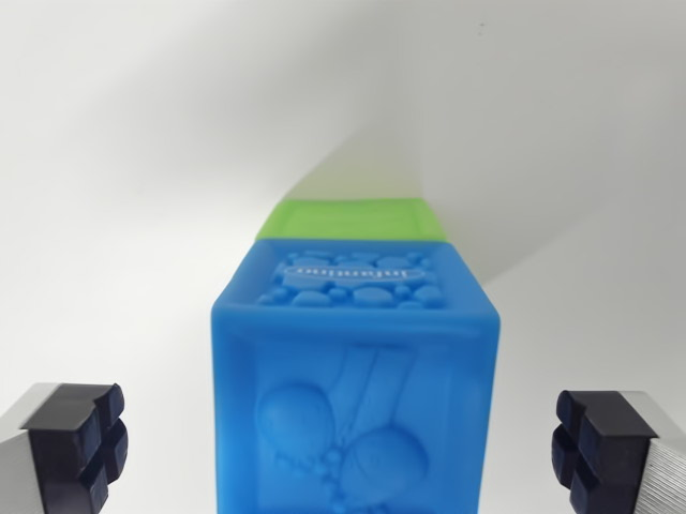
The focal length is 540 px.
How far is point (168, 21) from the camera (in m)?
0.184
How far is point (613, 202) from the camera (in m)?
0.200
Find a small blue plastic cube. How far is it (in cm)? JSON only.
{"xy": [356, 347], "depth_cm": 10.2}
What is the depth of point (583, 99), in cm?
19.0
